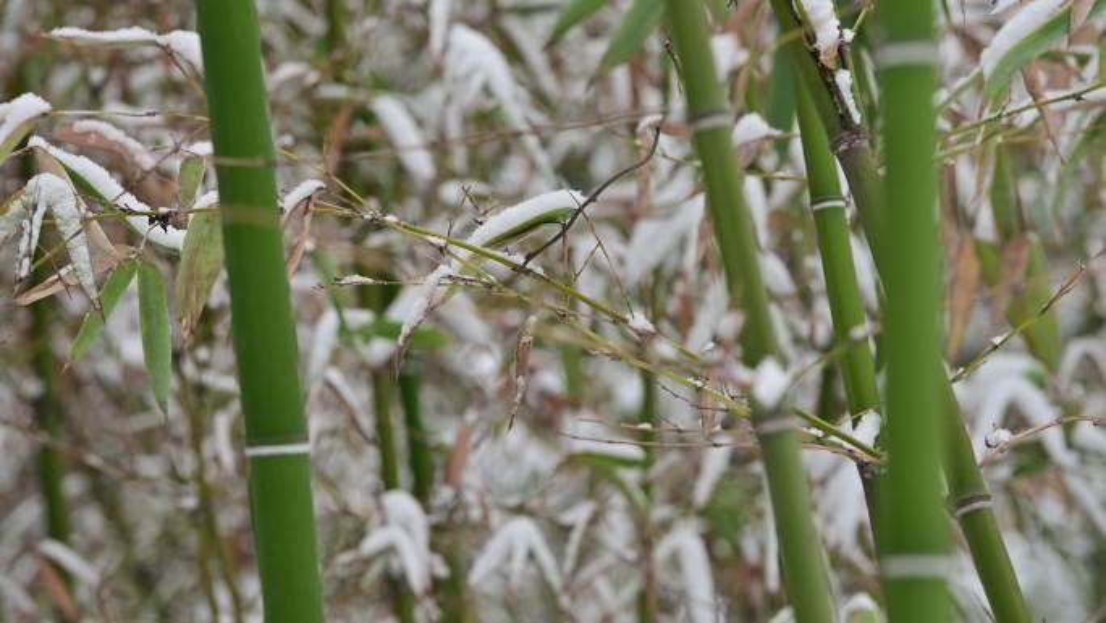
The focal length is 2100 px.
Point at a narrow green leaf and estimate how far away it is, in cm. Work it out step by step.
Pixel: (156, 330)
Edge pixels: (147, 262), (164, 411)
Span in pixels = sqrt((164 - 147)^2 + (411 - 262)^2) = 150 px
True span ≈ 8.0 cm
Depth = focal length * true span / span in pixels = 2100 * 8.0 / 150 = 112.0 cm
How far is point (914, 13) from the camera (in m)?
0.82
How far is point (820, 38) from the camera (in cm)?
98.4
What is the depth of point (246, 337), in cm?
95.8
